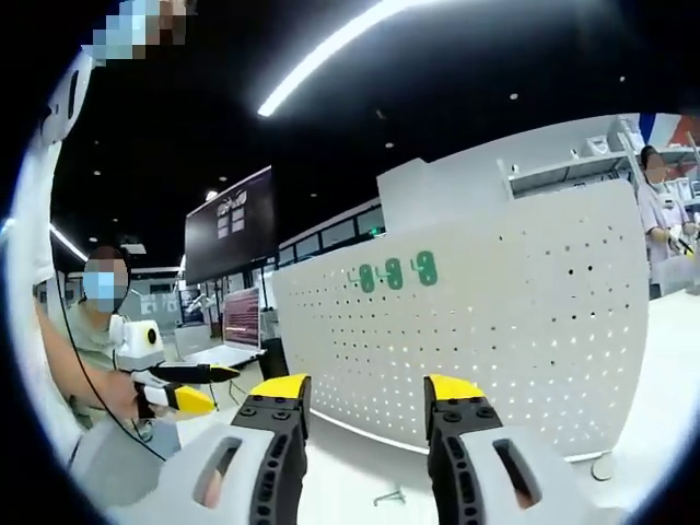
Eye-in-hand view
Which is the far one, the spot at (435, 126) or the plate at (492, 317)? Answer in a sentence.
Of the two, the spot at (435, 126) and the plate at (492, 317), the farther is the spot at (435, 126).
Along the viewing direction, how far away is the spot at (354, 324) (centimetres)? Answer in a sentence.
The estimated depth of the spot at (354, 324) from the camera is 38.3 cm.
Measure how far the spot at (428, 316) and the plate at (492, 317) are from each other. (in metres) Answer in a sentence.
The estimated distance from the plate at (492, 317) to the spot at (428, 316) is 0.087 m.
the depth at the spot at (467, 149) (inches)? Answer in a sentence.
The range from the camera to the spot at (467, 149) is 100.5 in.
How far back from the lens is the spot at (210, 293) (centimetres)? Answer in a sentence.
The camera is separated from the spot at (210, 293) by 378.9 cm.
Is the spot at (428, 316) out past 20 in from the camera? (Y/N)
N
